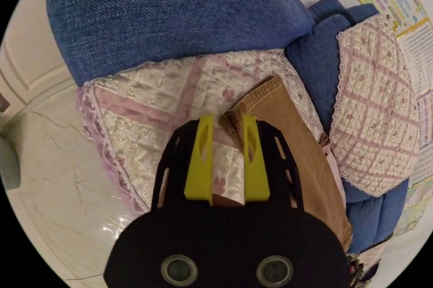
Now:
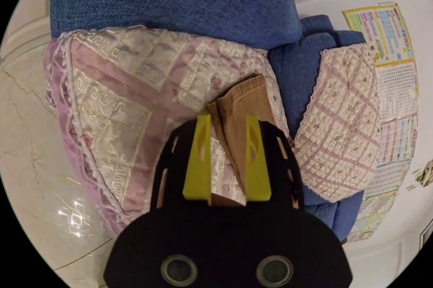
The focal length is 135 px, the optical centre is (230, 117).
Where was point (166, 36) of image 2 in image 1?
[171, 66]
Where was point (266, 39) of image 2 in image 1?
[276, 39]
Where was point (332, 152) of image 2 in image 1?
[371, 142]
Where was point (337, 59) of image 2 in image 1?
[355, 40]
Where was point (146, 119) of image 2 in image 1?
[166, 139]
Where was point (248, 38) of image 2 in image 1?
[255, 43]
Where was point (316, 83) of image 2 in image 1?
[340, 71]
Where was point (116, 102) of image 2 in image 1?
[139, 129]
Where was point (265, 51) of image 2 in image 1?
[281, 49]
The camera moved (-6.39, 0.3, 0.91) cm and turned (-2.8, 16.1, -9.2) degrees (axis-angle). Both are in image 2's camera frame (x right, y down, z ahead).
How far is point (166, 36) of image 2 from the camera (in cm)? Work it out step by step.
Same point in image 1: (171, 66)
Lens distortion: too large to triangulate
Estimated depth ~ 23.8 cm
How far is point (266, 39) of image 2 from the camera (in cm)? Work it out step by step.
Same point in image 1: (276, 39)
Lens distortion: too large to triangulate
Estimated depth ~ 59.8 cm
